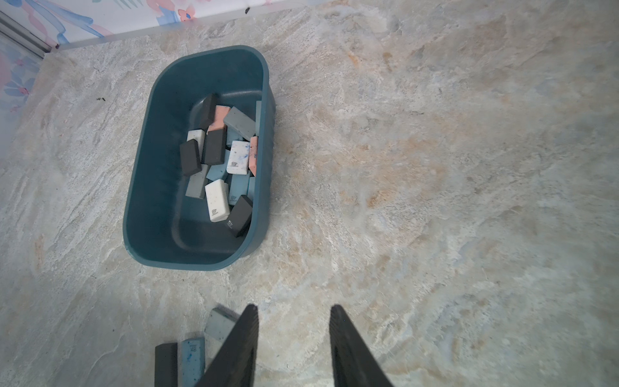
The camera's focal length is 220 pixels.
Question: how far is the hand from the white sleeved eraser seen at (216, 190) at the finger tips
Answer in cm.
Answer: 21cm

Question: For the fingers to point straight at the pink eraser seen at (222, 110), how much horizontal and vertical travel is needed (cm)?
Answer: Left 11cm, then up 5cm

Question: lateral offset of the black eraser seen at (190, 155) from the gripper fingers (cm)?
Answer: Left 15cm

Question: Report the distance the pink eraser seen at (222, 110) lies ahead of the fingertips along the gripper's heading. Answer in cm.
Answer: 27cm

Question: Along the approach direction, how far must the gripper still advance to reach the black eraser seen at (190, 155) (cm)?
Answer: 22cm

